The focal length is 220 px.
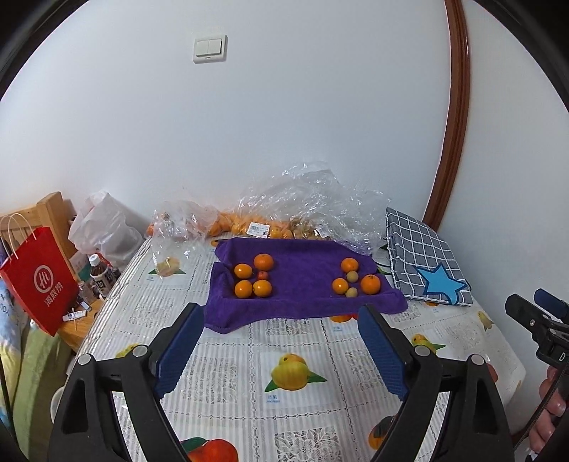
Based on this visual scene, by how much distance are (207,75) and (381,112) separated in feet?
1.667

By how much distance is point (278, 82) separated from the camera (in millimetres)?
460

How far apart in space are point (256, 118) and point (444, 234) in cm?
75.4

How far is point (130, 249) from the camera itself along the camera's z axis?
1.859ft

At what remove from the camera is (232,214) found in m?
0.611

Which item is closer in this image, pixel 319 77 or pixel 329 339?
pixel 329 339

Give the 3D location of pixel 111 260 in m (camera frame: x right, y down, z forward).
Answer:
(-0.508, 0.043, 0.509)

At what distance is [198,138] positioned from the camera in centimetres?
52.6

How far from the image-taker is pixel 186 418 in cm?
19.2

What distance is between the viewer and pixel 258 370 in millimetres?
270

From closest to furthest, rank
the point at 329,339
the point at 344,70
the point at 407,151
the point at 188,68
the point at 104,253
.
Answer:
the point at 329,339 < the point at 188,68 < the point at 344,70 < the point at 104,253 < the point at 407,151

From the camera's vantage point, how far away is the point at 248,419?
0.205 metres

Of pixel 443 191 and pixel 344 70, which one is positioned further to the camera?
pixel 443 191

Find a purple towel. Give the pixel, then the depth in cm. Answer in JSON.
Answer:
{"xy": [302, 277], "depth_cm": 45.4}

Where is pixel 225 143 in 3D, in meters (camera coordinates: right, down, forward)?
(-0.152, -0.285, 0.545)

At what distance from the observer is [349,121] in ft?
1.743

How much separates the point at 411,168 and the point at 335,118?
1.047 ft

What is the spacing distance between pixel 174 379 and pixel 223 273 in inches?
13.03
